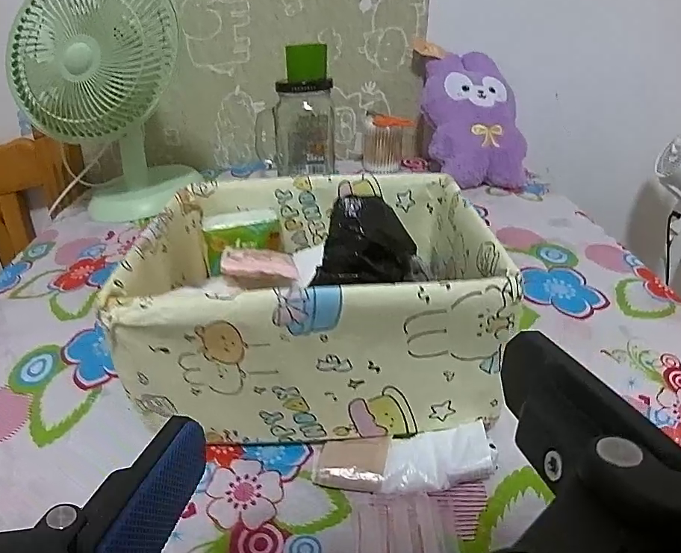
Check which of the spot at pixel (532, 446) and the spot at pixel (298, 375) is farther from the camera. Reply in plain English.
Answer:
The spot at pixel (298, 375) is further away.
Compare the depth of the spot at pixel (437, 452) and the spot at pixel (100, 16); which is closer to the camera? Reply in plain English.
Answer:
The spot at pixel (437, 452).
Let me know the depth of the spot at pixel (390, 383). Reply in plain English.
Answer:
Close to 211mm.
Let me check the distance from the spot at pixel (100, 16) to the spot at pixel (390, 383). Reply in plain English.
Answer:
Estimated: 453mm.
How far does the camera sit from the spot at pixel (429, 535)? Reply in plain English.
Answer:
I'd say 185mm.
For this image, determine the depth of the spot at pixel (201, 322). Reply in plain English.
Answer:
About 185mm.
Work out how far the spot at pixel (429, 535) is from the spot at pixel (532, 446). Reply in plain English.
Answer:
Roughly 145mm in a straight line.
